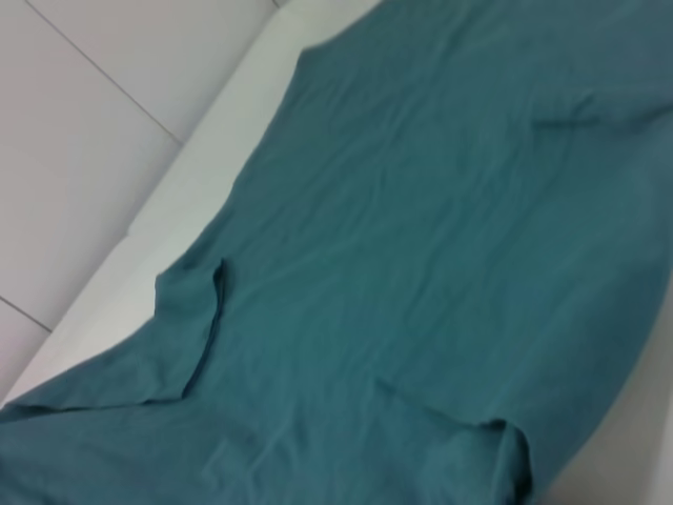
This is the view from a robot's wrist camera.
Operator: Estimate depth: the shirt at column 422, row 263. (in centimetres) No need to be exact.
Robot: 38 cm
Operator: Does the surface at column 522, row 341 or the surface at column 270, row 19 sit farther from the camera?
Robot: The surface at column 270, row 19
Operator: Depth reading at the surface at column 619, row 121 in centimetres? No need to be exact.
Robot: 34 cm
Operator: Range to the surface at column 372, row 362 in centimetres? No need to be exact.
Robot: 35 cm
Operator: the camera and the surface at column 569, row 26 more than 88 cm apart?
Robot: No
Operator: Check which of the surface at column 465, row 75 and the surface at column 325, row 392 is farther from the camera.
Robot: The surface at column 465, row 75
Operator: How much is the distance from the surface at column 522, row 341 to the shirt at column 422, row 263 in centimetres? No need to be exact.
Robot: 10 cm
